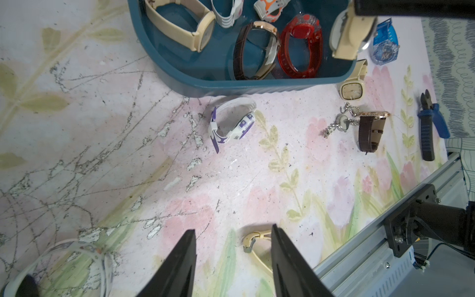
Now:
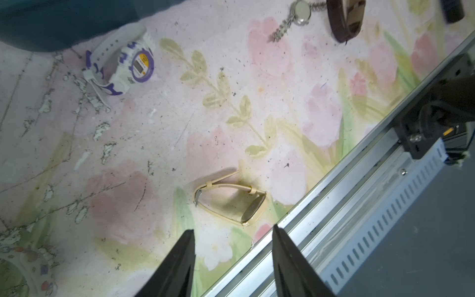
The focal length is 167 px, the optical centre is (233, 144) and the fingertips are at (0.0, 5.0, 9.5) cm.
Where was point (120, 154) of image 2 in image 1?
[201, 187]
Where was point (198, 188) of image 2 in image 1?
[253, 236]
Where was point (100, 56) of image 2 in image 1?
[220, 111]
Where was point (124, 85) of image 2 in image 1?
[229, 138]
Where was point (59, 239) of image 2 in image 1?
[128, 250]
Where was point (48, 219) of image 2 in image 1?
[127, 227]
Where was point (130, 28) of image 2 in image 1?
[244, 99]
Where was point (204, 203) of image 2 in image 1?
[252, 250]
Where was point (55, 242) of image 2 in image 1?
[123, 251]
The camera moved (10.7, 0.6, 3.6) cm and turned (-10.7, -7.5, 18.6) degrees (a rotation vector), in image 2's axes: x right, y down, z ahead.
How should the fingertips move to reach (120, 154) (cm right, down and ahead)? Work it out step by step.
Same point in image 1: (201, 187)
Lens distortion: small
Without the rotation = (201, 187) rotated by (10.7, 7.5, -18.6) degrees = (233, 159)
Disparity in x = 233 − 120 = 113 px
Pixels from centre = 233 − 233 = 0 px
Depth = (focal length × move right − pixels from centre × move ahead) / disparity = (167 × 10.7 − 0 × 3.6) / 113 = (1786.9 − 0) / 113 = 1786.9 / 113 = 15.8 cm
Right of the camera = (x − centre x) × depth / focal length = (120 − 233) × 15.8 / 167 = -10.7 cm
Down from the camera = (y − centre y) × depth / focal length = (154 − 144) × 15.8 / 167 = 0.9 cm
From the fingertips = (right, down, depth) − fingertips = (-10.7, 0.9, 15.8) − (0.0, 5.0, 9.5) = (-10.7, -4.1, 6.3) cm
Between the fingers? no
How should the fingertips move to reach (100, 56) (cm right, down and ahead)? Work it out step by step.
Same point in image 1: (220, 111)
Lens distortion: small
Without the rotation = (220, 111) rotated by (10.7, 7.5, -18.6) degrees = (226, 80)
Disparity in x = 226 − 100 = 126 px
Pixels from centre = 226 − 233 = -7 px
Depth = (focal length × move right − pixels from centre × move ahead) / disparity = (167 × 10.7 − (-7) × 3.6) / 126 = (1786.9 − (-25.2)) / 126 = 1812.1 / 126 = 14.4 cm
Right of the camera ≈ -11.6 cm
Down from the camera ≈ -7.2 cm
From the fingertips = (right, down, depth) − fingertips = (-11.6, -7.2, 14.4) − (0.0, 5.0, 9.5) = (-11.6, -12.2, 4.9) cm
Between the fingers? no
